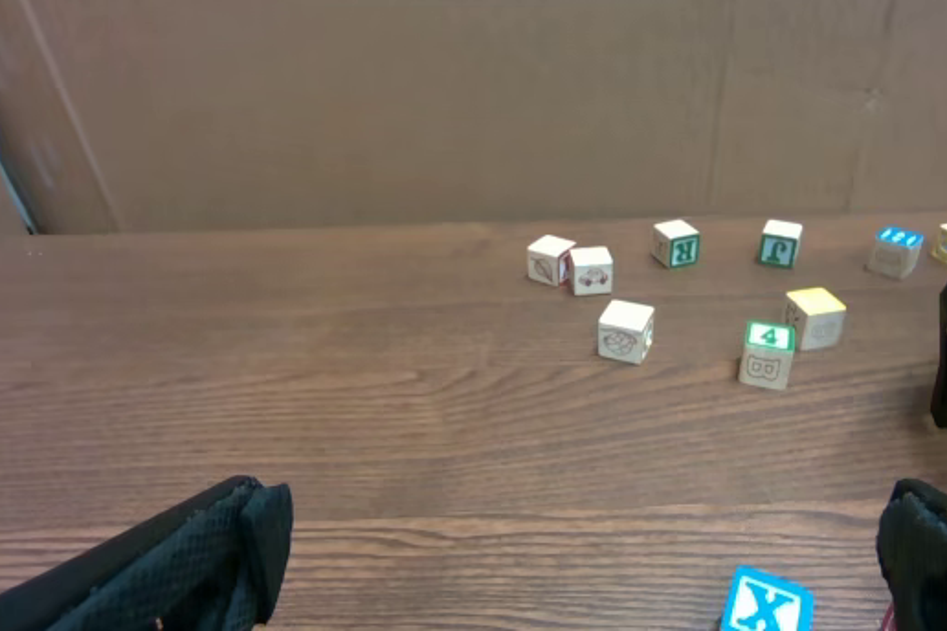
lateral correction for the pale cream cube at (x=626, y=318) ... right
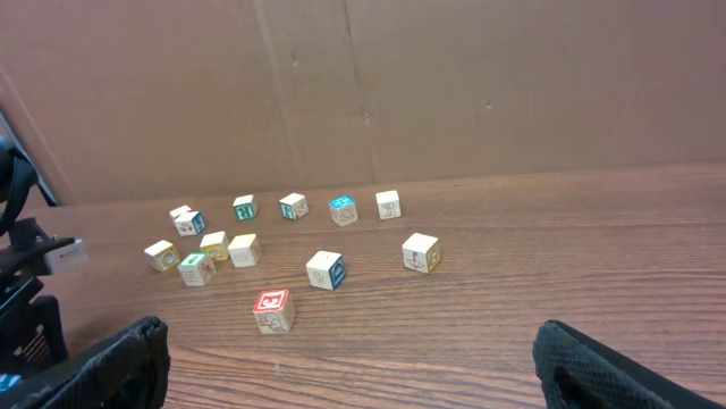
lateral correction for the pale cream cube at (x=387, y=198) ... right
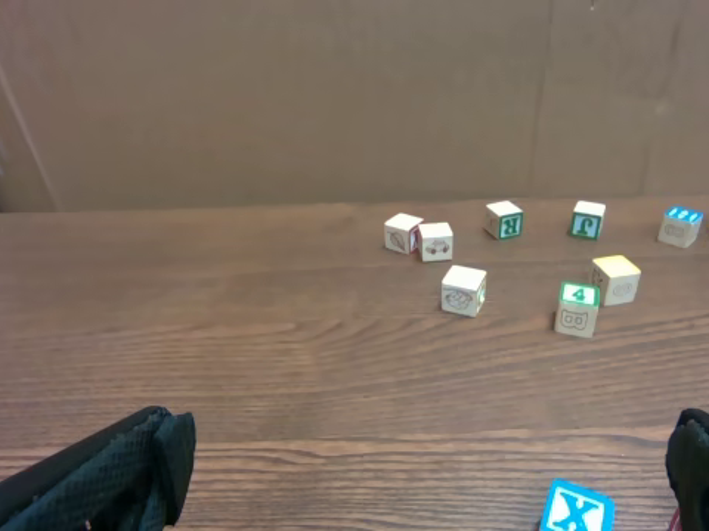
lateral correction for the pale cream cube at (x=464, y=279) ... right
